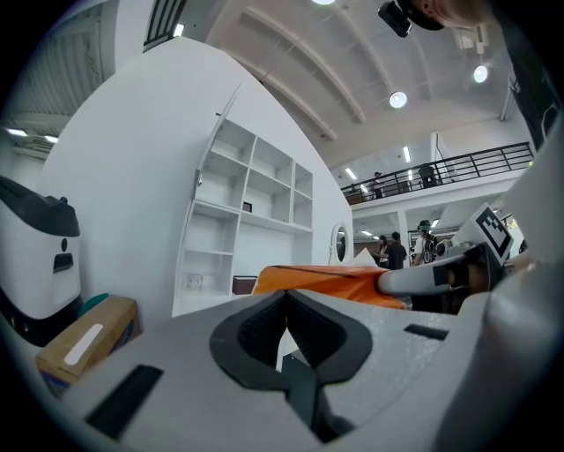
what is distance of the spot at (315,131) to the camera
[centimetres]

Approx. 408.4 cm.

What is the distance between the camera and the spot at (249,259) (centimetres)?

Approx. 101.2 cm.

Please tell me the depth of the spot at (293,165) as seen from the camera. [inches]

Approx. 45.1 in.

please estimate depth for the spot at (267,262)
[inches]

Approx. 44.0 in.

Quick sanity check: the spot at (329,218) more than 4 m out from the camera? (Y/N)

N.

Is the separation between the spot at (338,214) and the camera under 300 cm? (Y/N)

Y.

